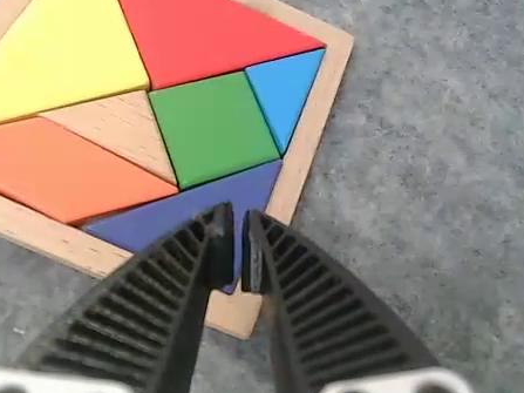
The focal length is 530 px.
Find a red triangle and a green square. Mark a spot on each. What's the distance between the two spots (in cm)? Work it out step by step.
Red triangle: at (195, 33), depth ≈ 19.9 cm
Green square: at (213, 127), depth ≈ 18.5 cm
Gap in the image plane ≈ 3.6 cm
Depth gap = 19.9 − 18.5 = 1.4 cm
Distance = √(gap in the image plane² + depth gap²) = √(3.6² + 1.4²) = 3.9 cm
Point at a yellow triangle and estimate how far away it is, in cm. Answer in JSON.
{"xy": [67, 53], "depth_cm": 18.4}
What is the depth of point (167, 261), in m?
0.103
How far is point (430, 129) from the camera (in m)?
0.206
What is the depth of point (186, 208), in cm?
17.1
